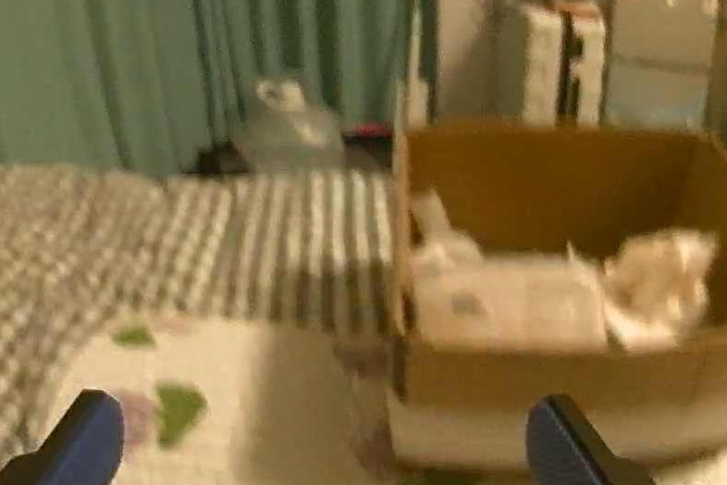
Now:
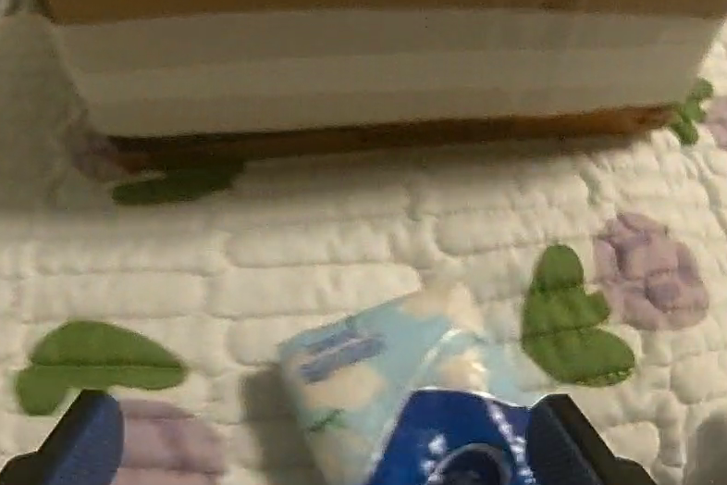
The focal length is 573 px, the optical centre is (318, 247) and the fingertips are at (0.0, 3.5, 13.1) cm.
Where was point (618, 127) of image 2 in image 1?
[710, 446]
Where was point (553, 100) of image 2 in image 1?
[675, 442]
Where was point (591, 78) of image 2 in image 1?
[699, 428]
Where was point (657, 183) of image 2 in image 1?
out of view
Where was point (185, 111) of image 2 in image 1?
[462, 454]
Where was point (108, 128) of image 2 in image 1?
[412, 458]
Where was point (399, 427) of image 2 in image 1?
out of view
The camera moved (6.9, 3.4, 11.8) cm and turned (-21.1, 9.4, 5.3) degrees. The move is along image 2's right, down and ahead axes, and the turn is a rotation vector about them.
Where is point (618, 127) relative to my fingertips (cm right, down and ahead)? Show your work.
Match in image 1: (710, 446)
Lens distortion: too large to triangulate
Depth by eye ≈ 18.7 cm
Right of the camera ≈ 11.0 cm
Down from the camera ≈ -4.4 cm
From the fingertips = (right, down, depth) − fingertips = (11.0, -4.4, 18.7) − (0.0, 3.5, 13.1) = (11.0, -7.9, 5.6) cm
Would closing now pinch that exact spot? no
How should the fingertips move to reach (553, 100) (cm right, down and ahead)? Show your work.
Match in image 1: (675, 442)
Lens distortion: too large to triangulate
Depth by eye ≈ 16.5 cm
Right of the camera ≈ 7.4 cm
Down from the camera ≈ -4.6 cm
From the fingertips = (right, down, depth) − fingertips = (7.4, -4.6, 16.5) − (0.0, 3.5, 13.1) = (7.4, -8.1, 3.4) cm
Would closing now pinch that exact spot? no
